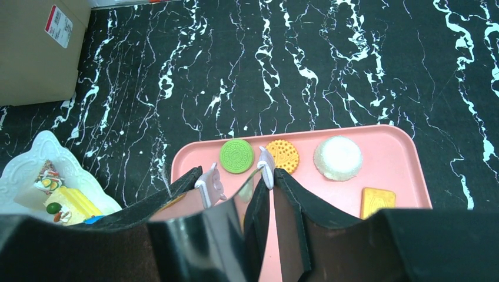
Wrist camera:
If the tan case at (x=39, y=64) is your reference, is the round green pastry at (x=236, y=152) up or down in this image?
Down
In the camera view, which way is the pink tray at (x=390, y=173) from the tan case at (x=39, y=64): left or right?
Right
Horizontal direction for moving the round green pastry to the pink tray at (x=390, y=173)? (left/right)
Right
